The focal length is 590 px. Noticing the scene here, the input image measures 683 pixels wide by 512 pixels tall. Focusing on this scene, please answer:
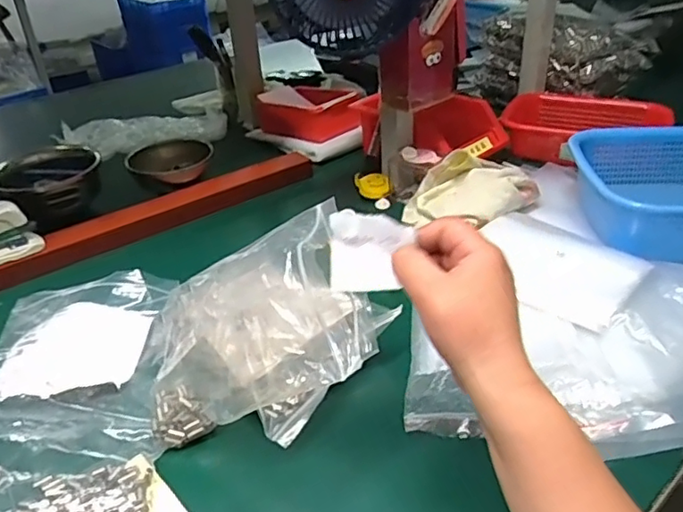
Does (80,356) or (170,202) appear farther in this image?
(170,202)

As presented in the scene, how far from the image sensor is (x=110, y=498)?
0.387 m

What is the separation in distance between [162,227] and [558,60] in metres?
0.625

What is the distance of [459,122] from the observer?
750 mm

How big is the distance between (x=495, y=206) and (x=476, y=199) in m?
0.022

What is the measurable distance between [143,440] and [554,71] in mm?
778

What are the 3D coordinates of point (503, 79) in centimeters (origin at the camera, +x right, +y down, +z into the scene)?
(27.1, -29.5, 96.4)

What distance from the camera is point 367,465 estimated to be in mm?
442

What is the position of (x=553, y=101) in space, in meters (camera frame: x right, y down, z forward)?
(0.335, -0.243, 0.906)

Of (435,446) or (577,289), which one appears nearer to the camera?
(435,446)

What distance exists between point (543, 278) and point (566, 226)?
14.0cm

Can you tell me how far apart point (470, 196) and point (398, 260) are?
0.308 m

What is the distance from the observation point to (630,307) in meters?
0.480

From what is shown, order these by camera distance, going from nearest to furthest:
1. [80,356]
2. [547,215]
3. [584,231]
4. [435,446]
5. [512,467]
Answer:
1. [512,467]
2. [435,446]
3. [80,356]
4. [584,231]
5. [547,215]

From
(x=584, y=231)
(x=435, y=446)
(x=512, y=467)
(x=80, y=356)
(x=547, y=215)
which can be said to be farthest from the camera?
(x=547, y=215)

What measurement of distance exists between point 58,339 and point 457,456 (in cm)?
34.7

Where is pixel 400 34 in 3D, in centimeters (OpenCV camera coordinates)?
(6.1, -22.7, 59.6)

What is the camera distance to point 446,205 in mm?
649

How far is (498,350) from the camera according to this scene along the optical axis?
0.330 metres

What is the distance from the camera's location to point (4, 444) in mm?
423

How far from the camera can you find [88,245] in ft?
2.242

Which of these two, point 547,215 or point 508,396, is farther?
point 547,215

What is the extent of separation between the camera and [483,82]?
99.3 cm
